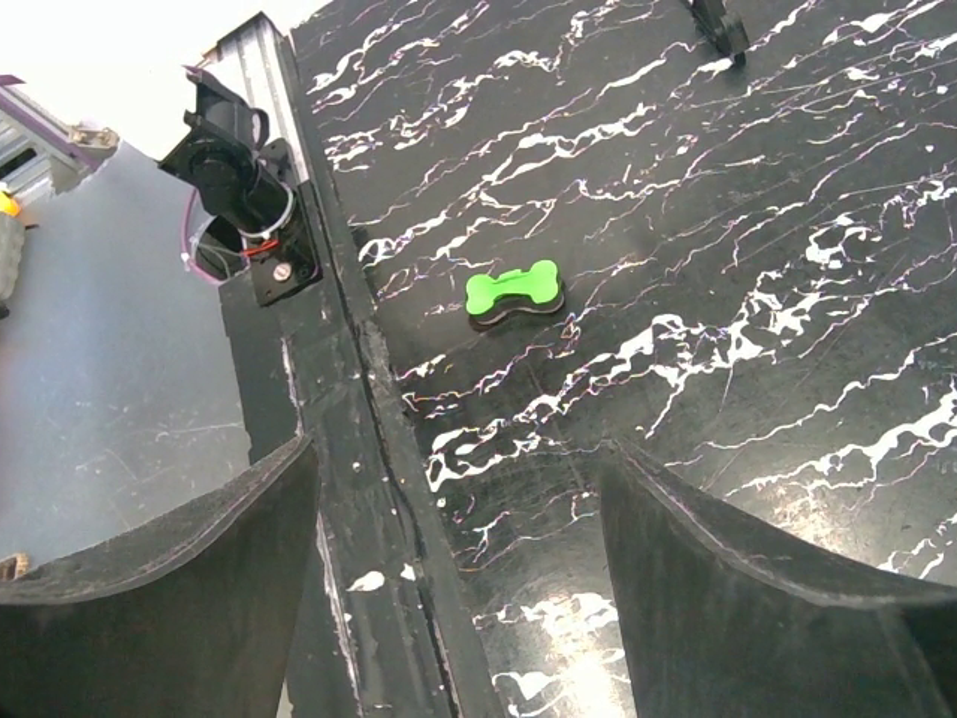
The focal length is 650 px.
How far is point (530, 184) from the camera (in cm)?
55.1
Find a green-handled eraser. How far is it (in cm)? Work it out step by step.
Pixel: (524, 290)
Edge pixels: (466, 304), (561, 283)
Apparent size = √((561 - 466)² + (304 - 283)²) = 97 px
Actual size ≈ 7.5 cm
Depth = focal length · actual size / apparent size = 650 · 7.5 / 97 = 50.3 cm
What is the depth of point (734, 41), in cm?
51.2
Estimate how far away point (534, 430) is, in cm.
46.9
